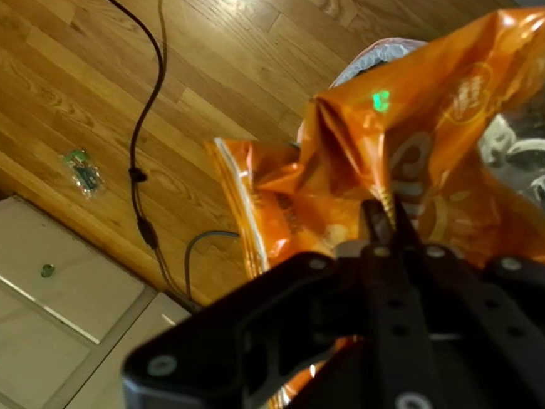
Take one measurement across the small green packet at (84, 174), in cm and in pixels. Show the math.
Real size ~ 13.2 cm
Opposite edges: (71, 151), (95, 192)
Apparent size = sqrt((95 - 71)**2 + (192 - 151)**2) = 48 px
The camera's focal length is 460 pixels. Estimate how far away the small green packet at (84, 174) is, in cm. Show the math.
Distance from the camera = focal length * real size / apparent size = 460 * 13.2 / 48 = 126.5 cm
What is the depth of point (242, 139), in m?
1.173
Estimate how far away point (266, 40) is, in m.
1.063
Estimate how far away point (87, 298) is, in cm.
125.1
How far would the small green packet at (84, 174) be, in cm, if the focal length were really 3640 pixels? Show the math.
Distance from the camera = focal length * real size / apparent size = 3640 * 13.2 / 48 = 1001.0 cm
